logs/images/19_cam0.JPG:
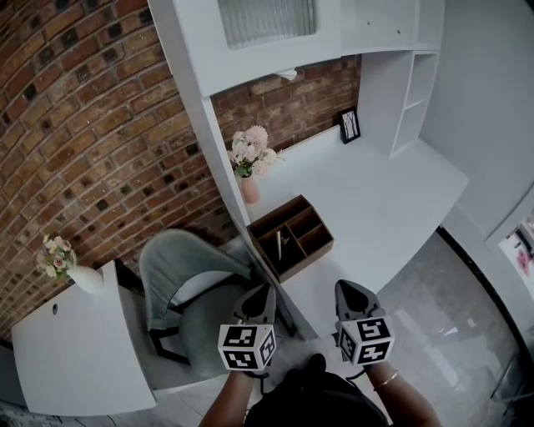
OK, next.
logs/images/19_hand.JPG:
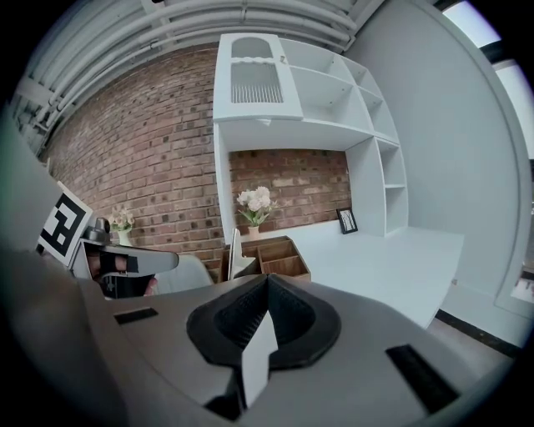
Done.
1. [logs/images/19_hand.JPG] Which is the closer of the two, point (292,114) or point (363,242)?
point (292,114)
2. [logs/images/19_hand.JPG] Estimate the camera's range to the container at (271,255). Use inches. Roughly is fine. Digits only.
13
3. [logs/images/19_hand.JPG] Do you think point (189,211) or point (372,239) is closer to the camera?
point (372,239)
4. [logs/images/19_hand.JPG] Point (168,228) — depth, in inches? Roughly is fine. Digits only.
24
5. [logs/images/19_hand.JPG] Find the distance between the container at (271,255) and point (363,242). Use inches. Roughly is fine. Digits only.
19
